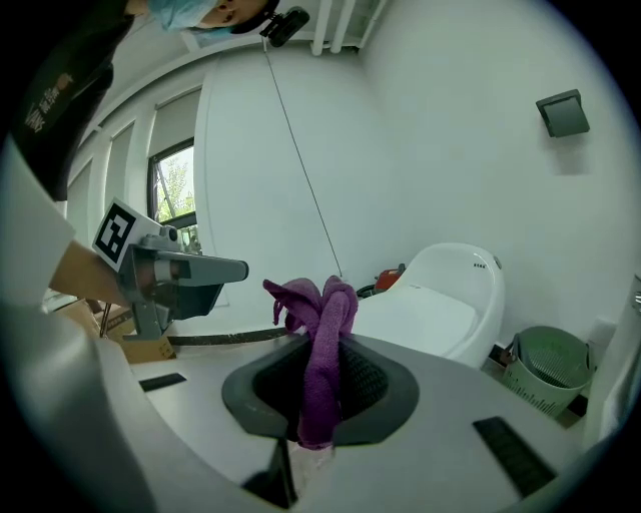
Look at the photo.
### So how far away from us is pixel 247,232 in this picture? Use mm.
Approximately 955 mm.

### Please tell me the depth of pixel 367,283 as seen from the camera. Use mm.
The depth is 1130 mm.

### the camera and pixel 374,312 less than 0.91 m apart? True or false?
true

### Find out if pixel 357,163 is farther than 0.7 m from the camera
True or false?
true

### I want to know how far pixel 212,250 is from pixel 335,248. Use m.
Looks like 0.872 m.

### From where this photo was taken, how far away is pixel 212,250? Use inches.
Around 36.5 in.

